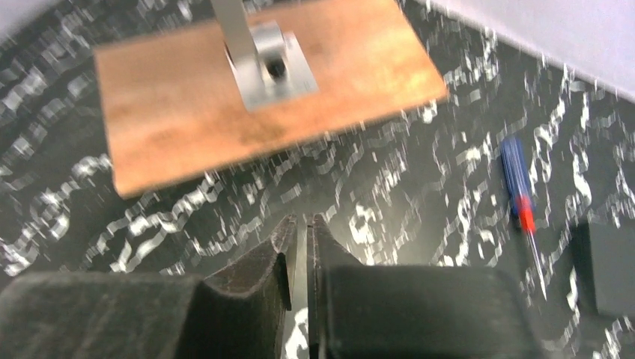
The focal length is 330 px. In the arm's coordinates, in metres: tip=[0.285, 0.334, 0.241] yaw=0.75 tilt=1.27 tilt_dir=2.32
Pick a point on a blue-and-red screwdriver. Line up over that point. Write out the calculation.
Blue-and-red screwdriver: pixel (514, 167)
Spot straight below the gripper: (308, 277)
Offset right in the picture: about 0.256 m
Offset up in the picture: about 0.127 m
Picture right, in the arm's axes = (cos(yaw), sin(yaw)) = (cos(0.75), sin(0.75)) = (0.732, 0.682)
Picture up, in the arm's axes = (-sin(yaw), cos(yaw)) = (-0.682, 0.732)
Move = offset right * picture right + offset up * picture up = 0.256 * (0.732, 0.682) + 0.127 * (-0.682, 0.732) = (0.101, 0.268) m
Goal = tip + move = (0.285, 0.334) + (0.101, 0.268) = (0.386, 0.602) m
Distance to move = sqrt(0.101^2 + 0.268^2) = 0.286 m
Lined up already (within 0.02 m)? 0.286 >= 0.02, so no
